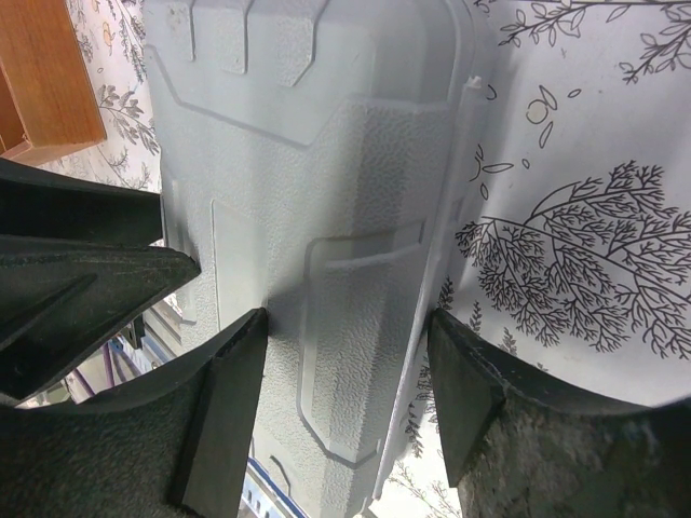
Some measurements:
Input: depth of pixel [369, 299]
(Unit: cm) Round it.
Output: 11cm.
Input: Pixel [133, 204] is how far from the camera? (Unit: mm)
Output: 183mm.
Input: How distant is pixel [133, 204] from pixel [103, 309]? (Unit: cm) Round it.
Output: 5cm.
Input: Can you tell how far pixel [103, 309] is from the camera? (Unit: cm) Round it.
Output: 16cm.
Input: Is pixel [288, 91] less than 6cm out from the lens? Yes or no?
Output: No.
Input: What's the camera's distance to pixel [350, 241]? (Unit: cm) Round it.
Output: 11cm.
